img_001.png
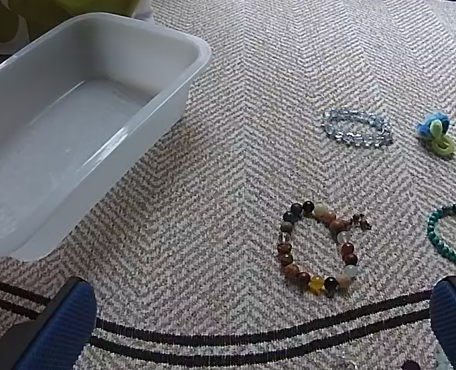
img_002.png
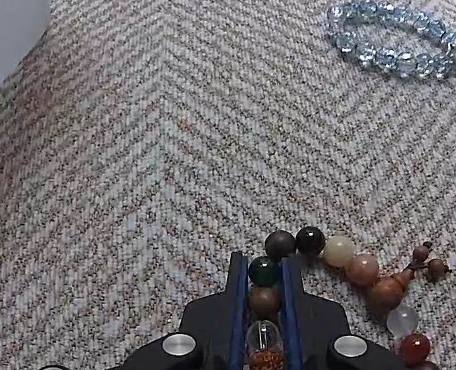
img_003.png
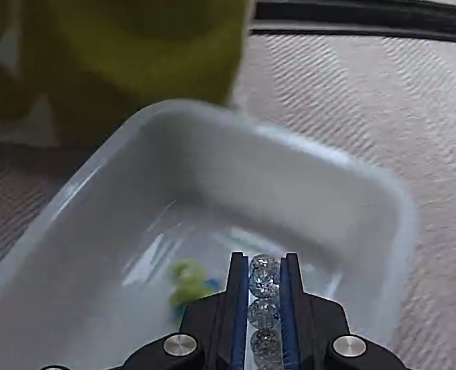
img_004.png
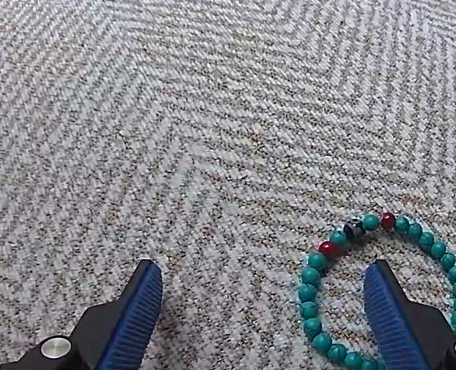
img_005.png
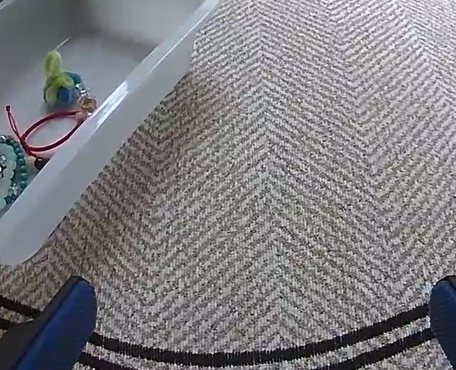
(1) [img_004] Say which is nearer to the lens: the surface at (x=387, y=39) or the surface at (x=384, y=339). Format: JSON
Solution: {"estimate": "surface at (x=384, y=339)"}
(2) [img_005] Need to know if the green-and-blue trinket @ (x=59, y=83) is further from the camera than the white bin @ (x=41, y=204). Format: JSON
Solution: {"estimate": true}
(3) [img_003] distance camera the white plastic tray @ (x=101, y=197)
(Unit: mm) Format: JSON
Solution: {"estimate_mm": 268}
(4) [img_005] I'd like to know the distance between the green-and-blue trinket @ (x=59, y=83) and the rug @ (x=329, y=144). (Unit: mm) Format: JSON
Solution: {"estimate_mm": 223}
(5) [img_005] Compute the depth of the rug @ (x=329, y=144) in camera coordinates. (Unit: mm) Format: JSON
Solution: {"estimate_mm": 289}
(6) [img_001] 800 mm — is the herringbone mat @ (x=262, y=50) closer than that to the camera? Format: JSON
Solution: {"estimate": true}
